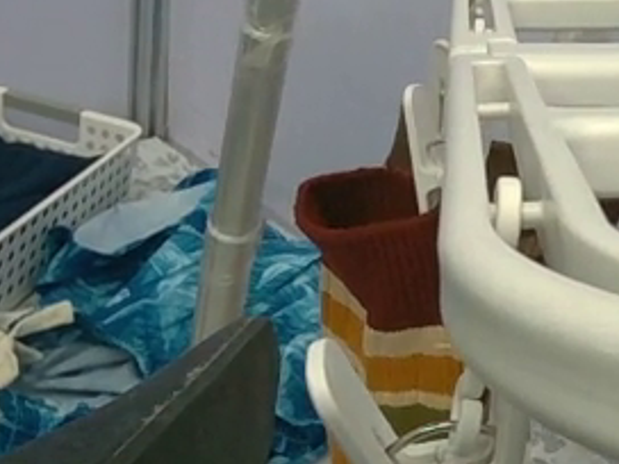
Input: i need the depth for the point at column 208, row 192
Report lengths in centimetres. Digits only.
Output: 94.8
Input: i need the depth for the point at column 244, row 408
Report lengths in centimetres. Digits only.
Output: 13.1
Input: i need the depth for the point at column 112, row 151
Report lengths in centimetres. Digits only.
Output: 96.0
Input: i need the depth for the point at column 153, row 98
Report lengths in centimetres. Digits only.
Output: 112.8
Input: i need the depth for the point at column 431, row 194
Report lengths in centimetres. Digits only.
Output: 30.4
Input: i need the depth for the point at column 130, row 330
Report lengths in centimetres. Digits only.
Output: 76.7
